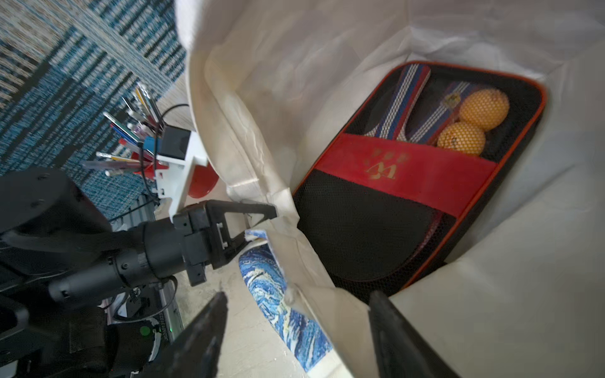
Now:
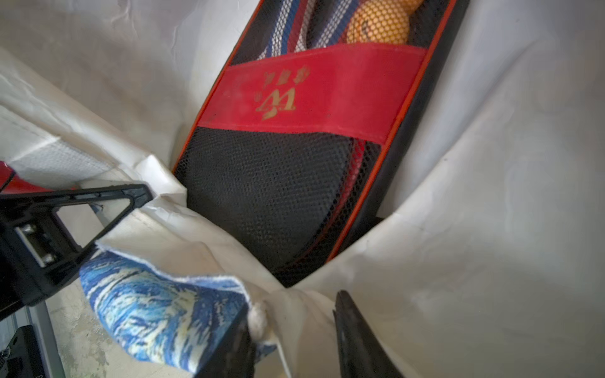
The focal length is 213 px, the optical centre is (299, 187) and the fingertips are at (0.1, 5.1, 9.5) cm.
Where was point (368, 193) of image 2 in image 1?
[442, 247]
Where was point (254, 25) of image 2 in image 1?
[365, 108]
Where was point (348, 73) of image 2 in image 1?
[438, 166]
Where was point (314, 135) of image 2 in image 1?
[407, 201]
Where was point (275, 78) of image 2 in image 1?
[381, 154]
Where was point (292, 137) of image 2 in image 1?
[390, 197]
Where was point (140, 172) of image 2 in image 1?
[274, 198]
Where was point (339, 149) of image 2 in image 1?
[425, 213]
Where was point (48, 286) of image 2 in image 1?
[223, 261]
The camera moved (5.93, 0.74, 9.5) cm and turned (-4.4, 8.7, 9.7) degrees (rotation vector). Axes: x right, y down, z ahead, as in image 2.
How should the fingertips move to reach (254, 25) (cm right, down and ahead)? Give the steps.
Match in image 1: (365, 108)
Lens distortion: small
Corrected for the turn = (365, 108) rotated by (4.4, -8.7, -9.7) degrees = (317, 84)
Disparity in x = 317 - 254 = 63 px
Pixels from centre = 317 - 299 = 18 px
Depth = (focal length × move right - pixels from centre × move ahead) / disparity = (213 × 5.93 - 18 × 9.5) / 63 = (1263.09 - 171) / 63 = 1092.09 / 63 = 17.3 cm
Right of the camera ≈ -3.6 cm
Down from the camera ≈ -12.3 cm
Offset = (right, down, depth) - fingertips = (-3.6, -12.3, 17.3) - (0.1, 5.1, 9.5) = (-3.7, -17.4, 7.8) cm
Between the fingers? no
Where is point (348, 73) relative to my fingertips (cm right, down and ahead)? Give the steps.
Match in image 1: (438, 166)
Lens distortion: small, but non-square pixels can throw off triangulation
Depth ≈ 12.4 cm
Right of the camera ≈ 2.9 cm
Down from the camera ≈ -6.2 cm
Offset = (right, down, depth) - fingertips = (2.9, -6.2, 12.4) - (0.1, 5.1, 9.5) = (2.8, -11.3, 2.9) cm
Between the fingers? no
